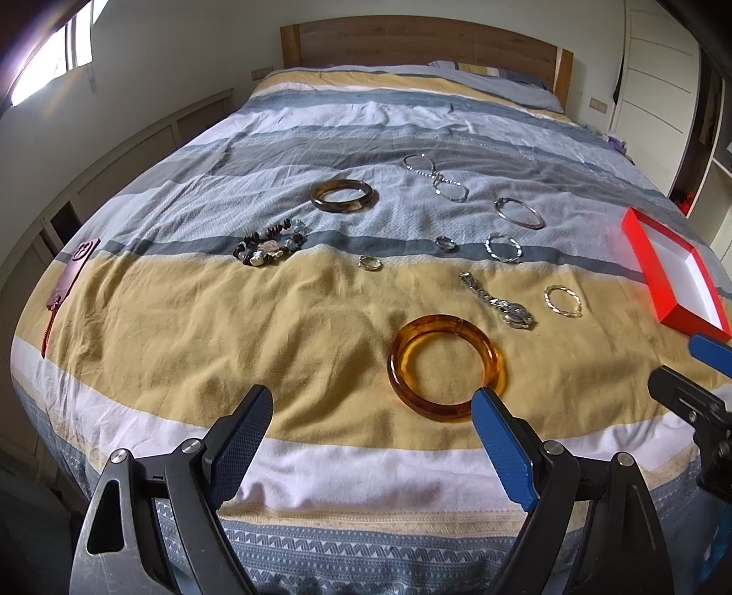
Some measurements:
The z-distance from the camera to the point at 397,551 is 10 centimetres.
The point at 428,322 lies at roughly 20 centimetres from the camera.
The distance between the lens and the point at 299,376 is 19 centimetres.
Taking depth into account, the point at 397,551 and the point at 237,304 are 21 centimetres apart.
The distance between the camera and the point at 387,395 comes out to 17 centimetres.
The picture puts the point at 265,101 at a depth of 89 centimetres.
The camera is separated from the point at 529,457 by 6 centimetres.
